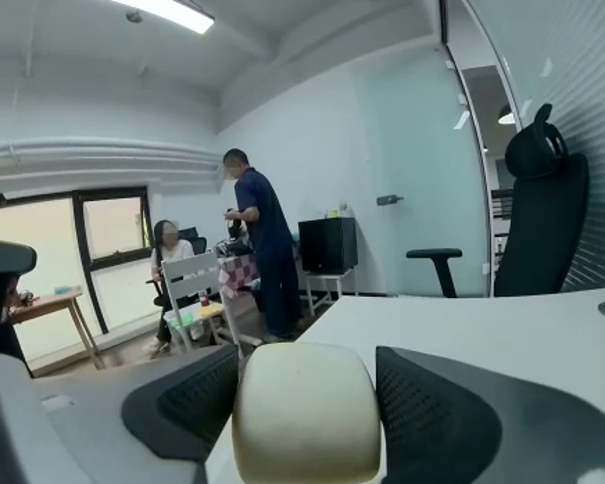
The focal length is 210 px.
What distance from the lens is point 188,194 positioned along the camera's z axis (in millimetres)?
2769

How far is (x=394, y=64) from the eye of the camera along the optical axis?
4.876ft

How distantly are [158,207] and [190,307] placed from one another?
1653mm

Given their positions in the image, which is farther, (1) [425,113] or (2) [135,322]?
(2) [135,322]

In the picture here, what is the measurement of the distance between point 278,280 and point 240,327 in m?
0.894

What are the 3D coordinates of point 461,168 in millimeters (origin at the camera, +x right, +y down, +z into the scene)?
(1269, -600, 1381)

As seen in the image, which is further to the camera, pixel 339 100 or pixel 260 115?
pixel 260 115

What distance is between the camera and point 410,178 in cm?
163.2

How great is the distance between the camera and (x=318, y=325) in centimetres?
36.9

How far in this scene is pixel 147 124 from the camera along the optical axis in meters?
2.180

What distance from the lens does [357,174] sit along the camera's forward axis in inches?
75.04

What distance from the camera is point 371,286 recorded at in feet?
6.659

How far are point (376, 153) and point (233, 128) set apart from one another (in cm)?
213.4

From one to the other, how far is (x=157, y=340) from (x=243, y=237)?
1.411 metres

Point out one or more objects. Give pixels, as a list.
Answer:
- bun [305,411]

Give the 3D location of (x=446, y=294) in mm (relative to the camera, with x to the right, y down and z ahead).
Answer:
(657, 241, 824)

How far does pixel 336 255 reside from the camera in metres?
1.771

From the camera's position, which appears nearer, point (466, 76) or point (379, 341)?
point (379, 341)
